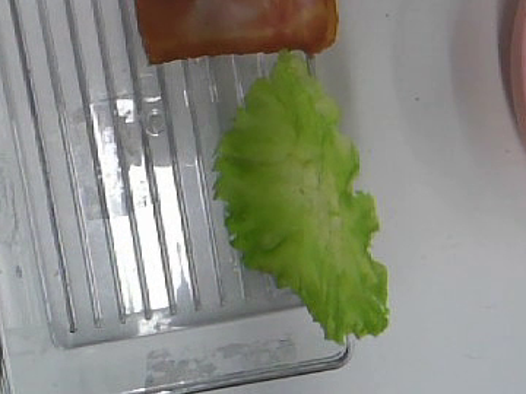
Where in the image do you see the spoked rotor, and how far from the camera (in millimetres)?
I don't see any spoked rotor in this image.

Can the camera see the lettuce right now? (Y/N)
Y

